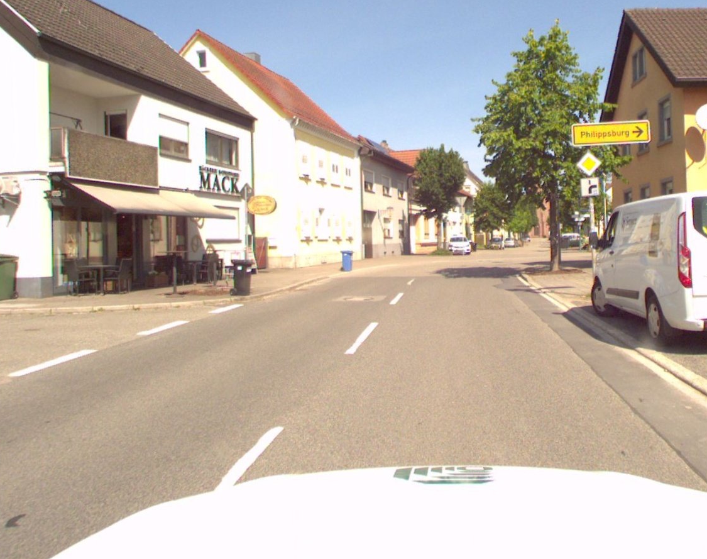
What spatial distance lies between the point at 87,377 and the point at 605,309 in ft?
25.8

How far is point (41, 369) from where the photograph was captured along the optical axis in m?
8.14

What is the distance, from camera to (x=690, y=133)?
17928 millimetres

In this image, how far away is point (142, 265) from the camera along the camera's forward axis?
19.8 m

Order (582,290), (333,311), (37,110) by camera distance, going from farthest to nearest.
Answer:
(37,110) > (582,290) > (333,311)

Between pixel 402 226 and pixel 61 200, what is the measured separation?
3410 cm

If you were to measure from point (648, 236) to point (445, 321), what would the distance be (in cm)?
415

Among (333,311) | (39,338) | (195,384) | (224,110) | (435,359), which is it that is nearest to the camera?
(195,384)

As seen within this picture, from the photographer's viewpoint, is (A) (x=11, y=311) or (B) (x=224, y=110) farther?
(B) (x=224, y=110)

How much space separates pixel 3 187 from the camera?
1603 centimetres

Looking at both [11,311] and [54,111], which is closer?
[11,311]

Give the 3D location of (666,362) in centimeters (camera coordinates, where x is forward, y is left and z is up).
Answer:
(659, -358, -93)

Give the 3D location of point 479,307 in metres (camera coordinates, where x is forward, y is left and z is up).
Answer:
(12.95, -2.76, -0.59)

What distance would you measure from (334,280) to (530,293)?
9190mm

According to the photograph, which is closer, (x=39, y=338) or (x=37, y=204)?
(x=39, y=338)

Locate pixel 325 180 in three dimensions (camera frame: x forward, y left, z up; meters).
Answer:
(33.58, 1.36, 5.41)

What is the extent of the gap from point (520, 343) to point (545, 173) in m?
11.7

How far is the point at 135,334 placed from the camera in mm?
10770

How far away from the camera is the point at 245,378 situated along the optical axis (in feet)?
23.2

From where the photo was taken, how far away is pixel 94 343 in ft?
32.6

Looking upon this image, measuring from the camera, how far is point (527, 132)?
2026 centimetres

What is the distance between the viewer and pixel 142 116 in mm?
19580

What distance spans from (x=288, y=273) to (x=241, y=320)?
14101 mm
